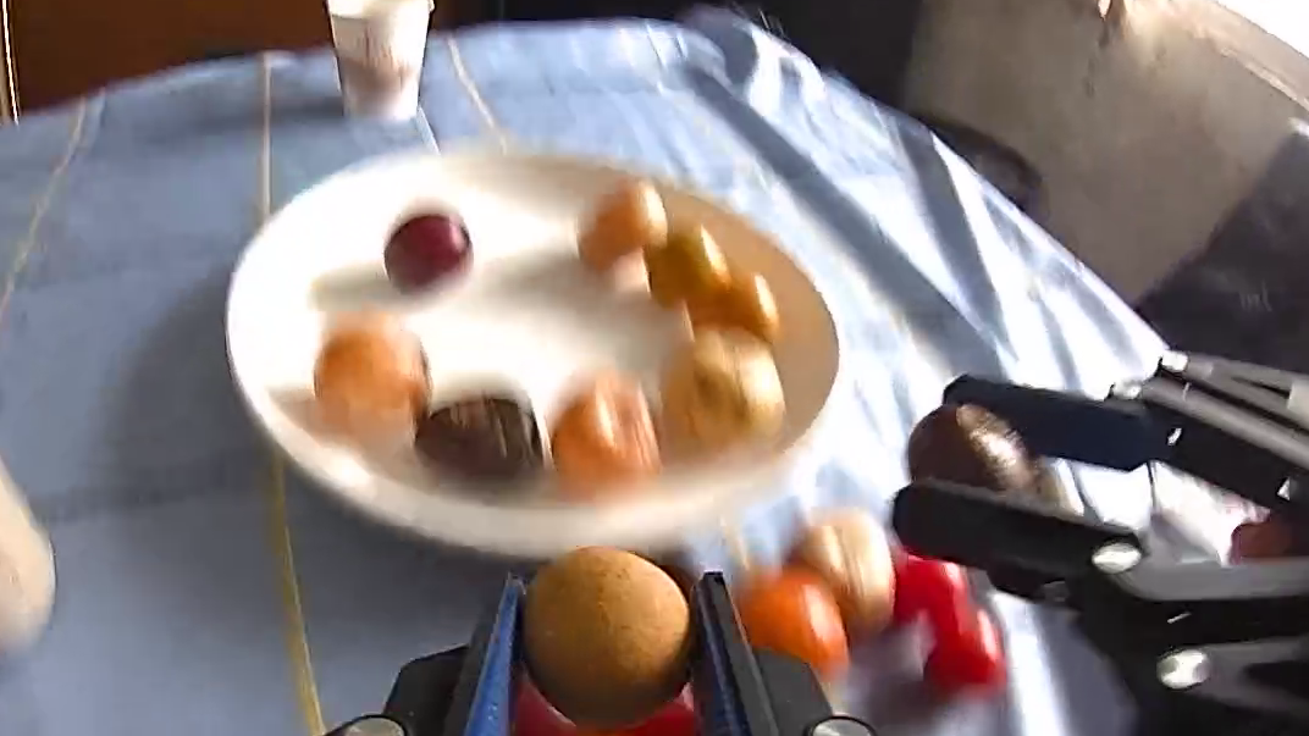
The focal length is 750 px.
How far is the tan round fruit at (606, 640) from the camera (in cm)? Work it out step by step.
Real size: about 2.9 cm
Edges: (606, 549), (606, 730)
Apparent size = 730 - 549 = 181 px
Depth = focal length * real size / apparent size = 750 * 2.9 / 181 = 12.0 cm
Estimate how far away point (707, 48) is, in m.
0.650
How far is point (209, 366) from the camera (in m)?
0.295
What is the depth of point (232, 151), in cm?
43.1
